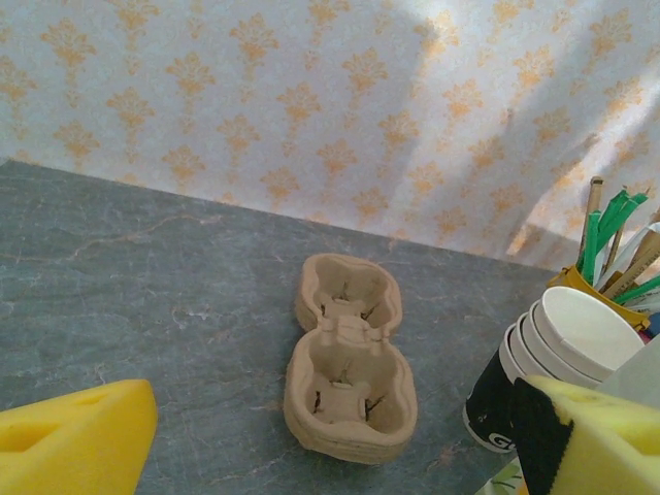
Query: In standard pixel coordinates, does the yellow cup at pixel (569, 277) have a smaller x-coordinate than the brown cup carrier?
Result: No.
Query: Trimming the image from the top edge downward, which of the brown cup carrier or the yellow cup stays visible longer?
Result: The brown cup carrier.
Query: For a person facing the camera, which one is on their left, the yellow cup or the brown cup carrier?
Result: The yellow cup.
